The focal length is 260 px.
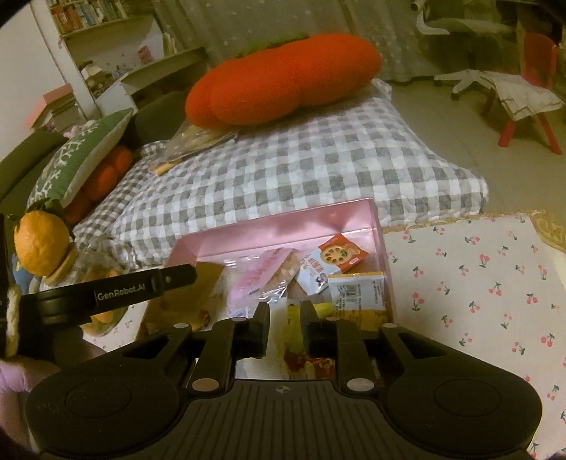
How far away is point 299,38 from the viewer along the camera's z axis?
353 mm

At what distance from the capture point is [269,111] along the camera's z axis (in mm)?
350

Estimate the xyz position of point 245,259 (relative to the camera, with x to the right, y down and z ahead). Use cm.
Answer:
(-4.7, 1.9, 32.4)

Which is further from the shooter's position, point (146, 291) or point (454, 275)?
point (454, 275)

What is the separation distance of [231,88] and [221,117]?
0.055 metres

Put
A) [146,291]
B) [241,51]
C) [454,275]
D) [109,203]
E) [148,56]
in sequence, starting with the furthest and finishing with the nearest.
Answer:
[148,56] → [109,203] → [241,51] → [454,275] → [146,291]

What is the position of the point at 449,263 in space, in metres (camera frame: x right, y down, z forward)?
(0.164, 0.019, 0.224)

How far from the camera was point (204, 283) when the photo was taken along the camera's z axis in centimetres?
28.2

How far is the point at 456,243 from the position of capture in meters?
0.235

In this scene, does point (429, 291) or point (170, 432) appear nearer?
point (170, 432)

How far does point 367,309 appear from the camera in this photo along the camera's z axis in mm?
191

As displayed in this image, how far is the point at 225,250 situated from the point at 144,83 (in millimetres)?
1331

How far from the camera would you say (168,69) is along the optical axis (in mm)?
1228

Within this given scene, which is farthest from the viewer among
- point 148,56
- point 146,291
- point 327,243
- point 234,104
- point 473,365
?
point 148,56

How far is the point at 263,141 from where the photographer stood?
37.8 centimetres

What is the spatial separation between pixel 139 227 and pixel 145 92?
1.371 metres

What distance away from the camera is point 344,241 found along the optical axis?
280mm

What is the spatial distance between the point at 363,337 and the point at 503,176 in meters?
0.983

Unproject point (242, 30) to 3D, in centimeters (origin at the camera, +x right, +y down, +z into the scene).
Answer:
(-28.4, -147.2, 136.0)

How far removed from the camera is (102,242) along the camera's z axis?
1.250 feet

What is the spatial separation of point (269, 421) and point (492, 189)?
3.102 feet

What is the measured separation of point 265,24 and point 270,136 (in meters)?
1.606
